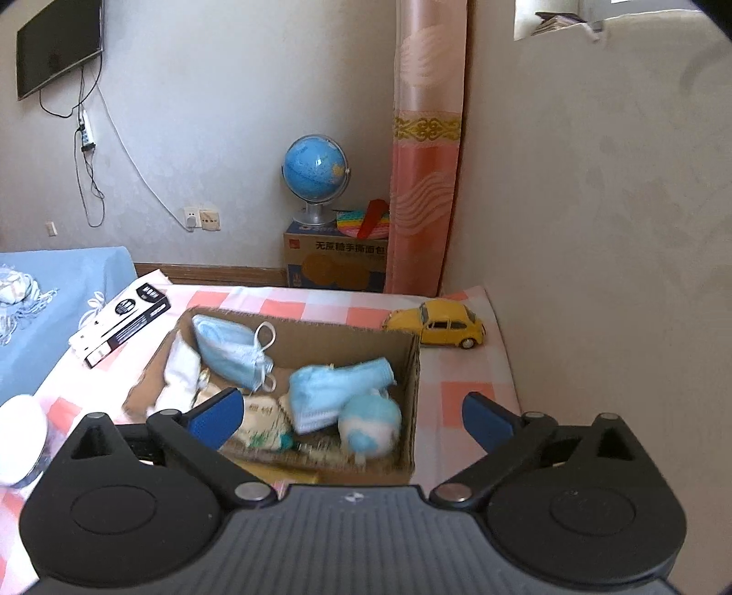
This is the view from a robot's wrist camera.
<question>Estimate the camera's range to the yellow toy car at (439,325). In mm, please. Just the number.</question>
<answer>363</answer>
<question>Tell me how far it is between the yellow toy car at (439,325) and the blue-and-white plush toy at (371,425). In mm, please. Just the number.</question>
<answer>173</answer>
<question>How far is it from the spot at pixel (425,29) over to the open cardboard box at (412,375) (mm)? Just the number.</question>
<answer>652</answer>
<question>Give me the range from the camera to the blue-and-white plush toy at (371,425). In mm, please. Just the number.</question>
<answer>225</answer>
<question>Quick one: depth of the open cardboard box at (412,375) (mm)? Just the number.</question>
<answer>275</answer>
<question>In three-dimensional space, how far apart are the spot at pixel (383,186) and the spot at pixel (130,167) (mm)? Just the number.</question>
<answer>1064</answer>
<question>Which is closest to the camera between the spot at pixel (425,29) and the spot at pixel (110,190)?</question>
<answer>spot at pixel (425,29)</answer>
